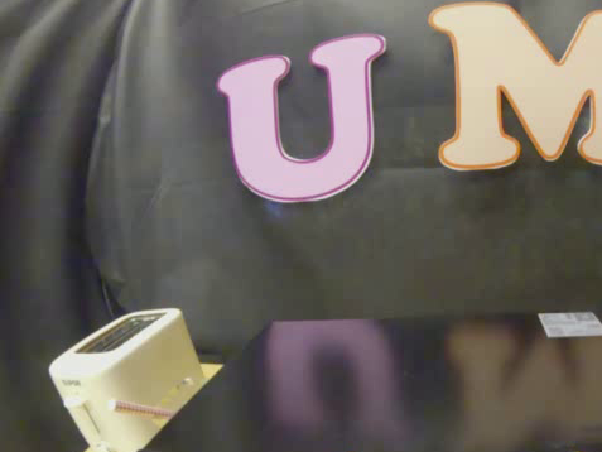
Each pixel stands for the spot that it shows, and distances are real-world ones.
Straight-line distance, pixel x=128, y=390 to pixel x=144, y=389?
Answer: Estimated: 3 centimeters.
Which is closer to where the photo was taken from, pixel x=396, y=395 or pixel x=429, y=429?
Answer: Pixel x=429, y=429 is nearer the lens.
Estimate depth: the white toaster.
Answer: Looks like 38 centimeters.
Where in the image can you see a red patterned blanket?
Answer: This image doesn't seem to have a red patterned blanket in it.
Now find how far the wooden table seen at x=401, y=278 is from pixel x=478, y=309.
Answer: I can't tell, because I don't see any wooden table.
